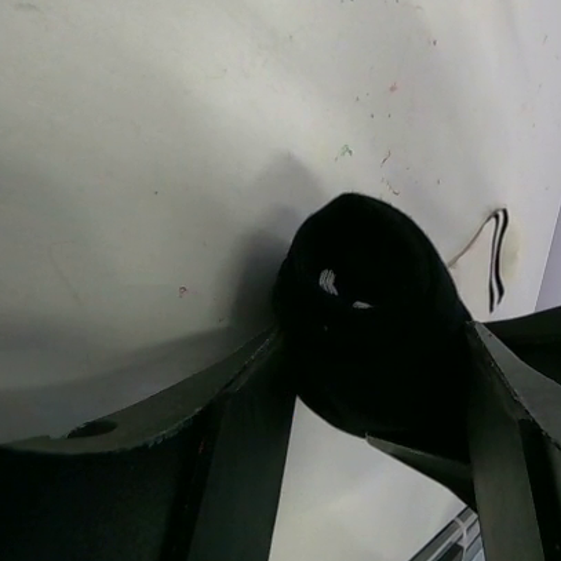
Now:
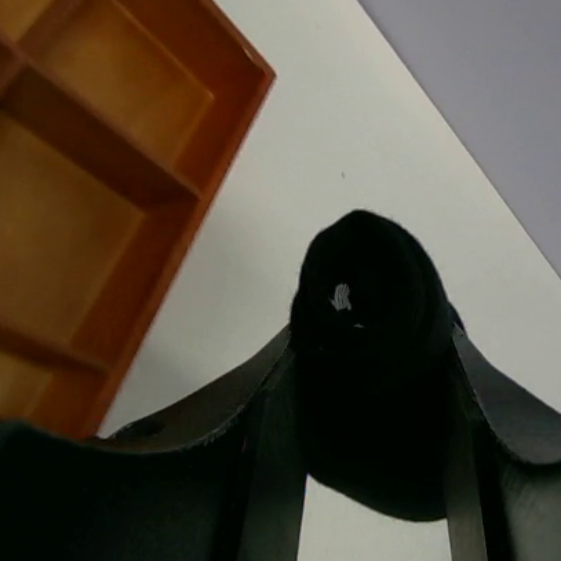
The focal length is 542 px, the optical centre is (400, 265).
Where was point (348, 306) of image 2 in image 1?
moved
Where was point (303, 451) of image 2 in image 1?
on the gripper
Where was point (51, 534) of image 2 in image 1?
on the gripper
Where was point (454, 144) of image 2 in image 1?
out of view
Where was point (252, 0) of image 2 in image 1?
out of view
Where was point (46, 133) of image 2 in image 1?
out of view
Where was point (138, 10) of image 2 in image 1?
out of view
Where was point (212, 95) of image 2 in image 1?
out of view
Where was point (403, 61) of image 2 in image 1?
out of view
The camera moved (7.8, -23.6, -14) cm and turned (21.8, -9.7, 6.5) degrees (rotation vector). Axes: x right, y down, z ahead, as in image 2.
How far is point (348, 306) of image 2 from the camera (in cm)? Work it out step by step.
Same point in image 1: it moved, so can't triangulate
Depth ≈ 12.5 cm
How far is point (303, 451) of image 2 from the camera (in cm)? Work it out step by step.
Same point in image 1: it moves with the camera, so can't triangulate
Depth ≈ 11.9 cm
